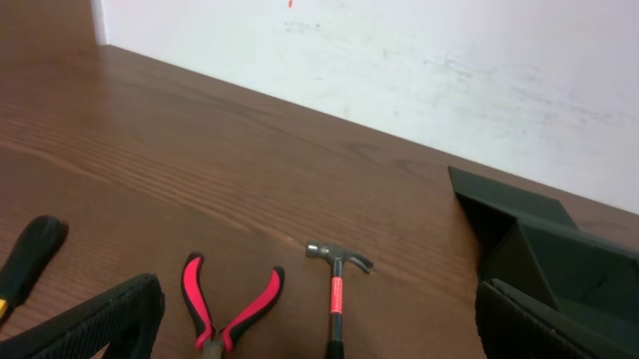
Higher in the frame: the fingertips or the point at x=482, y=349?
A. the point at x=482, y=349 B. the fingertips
B
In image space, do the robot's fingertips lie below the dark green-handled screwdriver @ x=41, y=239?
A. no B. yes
B
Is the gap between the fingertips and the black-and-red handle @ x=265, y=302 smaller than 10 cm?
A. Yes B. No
B
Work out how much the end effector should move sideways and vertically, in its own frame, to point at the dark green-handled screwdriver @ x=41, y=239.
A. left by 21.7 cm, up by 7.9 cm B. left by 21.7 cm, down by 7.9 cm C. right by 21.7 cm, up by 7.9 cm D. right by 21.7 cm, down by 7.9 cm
B
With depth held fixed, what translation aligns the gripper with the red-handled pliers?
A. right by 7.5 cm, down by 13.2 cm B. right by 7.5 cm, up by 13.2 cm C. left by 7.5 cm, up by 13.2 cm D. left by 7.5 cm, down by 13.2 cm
D
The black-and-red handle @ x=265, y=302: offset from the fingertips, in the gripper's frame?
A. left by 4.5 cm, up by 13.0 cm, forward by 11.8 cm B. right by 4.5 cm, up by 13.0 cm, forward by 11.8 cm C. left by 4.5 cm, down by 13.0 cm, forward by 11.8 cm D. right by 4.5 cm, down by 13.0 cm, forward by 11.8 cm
C
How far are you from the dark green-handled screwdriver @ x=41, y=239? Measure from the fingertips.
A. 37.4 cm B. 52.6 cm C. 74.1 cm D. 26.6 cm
D
